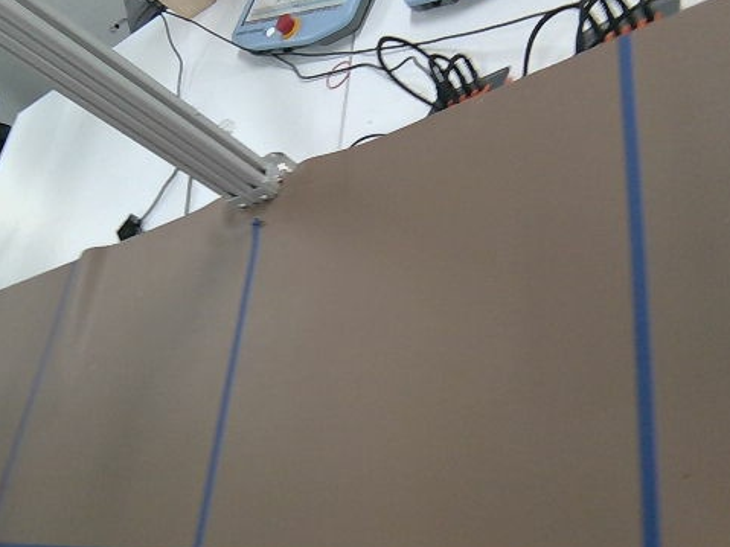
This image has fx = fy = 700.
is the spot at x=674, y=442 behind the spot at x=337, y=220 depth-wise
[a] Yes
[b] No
[b] No
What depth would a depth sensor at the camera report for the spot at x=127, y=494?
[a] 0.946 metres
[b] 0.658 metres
[b] 0.658 metres
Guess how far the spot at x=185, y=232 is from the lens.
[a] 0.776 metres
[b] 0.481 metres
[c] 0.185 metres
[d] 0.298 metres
[a] 0.776 metres
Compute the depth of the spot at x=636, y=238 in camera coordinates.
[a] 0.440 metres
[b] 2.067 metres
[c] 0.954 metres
[a] 0.440 metres
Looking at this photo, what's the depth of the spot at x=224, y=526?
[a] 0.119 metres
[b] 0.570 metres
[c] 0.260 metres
[b] 0.570 metres
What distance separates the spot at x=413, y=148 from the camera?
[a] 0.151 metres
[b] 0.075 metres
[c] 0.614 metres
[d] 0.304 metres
[c] 0.614 metres
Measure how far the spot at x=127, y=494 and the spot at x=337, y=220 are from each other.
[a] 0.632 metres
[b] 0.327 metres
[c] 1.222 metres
[b] 0.327 metres
